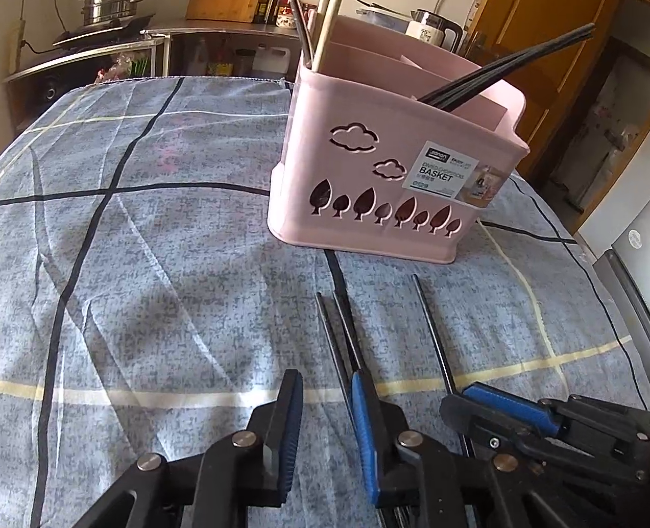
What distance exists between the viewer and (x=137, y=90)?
0.33 meters

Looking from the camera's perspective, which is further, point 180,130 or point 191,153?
point 180,130

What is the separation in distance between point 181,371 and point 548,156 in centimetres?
341.8

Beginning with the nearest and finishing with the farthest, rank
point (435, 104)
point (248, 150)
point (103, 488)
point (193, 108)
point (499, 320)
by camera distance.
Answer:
point (103, 488), point (435, 104), point (499, 320), point (248, 150), point (193, 108)

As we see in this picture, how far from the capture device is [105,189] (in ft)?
0.64

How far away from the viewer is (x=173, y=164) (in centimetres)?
22.8

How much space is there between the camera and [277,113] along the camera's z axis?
33.5 centimetres

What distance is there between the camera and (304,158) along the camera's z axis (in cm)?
16.5

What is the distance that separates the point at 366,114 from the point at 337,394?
0.14 m

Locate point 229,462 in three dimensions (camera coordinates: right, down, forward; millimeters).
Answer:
(-22, 44, 58)

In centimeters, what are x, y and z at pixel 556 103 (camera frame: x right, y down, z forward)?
(124.0, -92.2, 119.6)

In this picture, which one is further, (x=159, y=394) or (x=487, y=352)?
(x=487, y=352)

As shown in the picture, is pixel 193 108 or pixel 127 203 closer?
pixel 127 203

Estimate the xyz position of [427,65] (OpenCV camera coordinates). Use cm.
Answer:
(7.6, -15.5, 19.7)

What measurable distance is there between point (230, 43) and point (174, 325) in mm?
1420

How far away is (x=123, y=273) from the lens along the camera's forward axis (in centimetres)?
15.3

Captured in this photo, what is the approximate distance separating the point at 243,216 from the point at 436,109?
0.453 ft

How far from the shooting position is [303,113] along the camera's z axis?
148 mm

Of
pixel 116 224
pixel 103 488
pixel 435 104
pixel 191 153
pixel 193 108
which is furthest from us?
pixel 193 108

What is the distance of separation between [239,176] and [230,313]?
0.12 meters

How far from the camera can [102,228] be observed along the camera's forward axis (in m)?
0.17

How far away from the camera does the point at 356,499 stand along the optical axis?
4.24 inches

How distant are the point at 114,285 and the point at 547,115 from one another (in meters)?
1.93
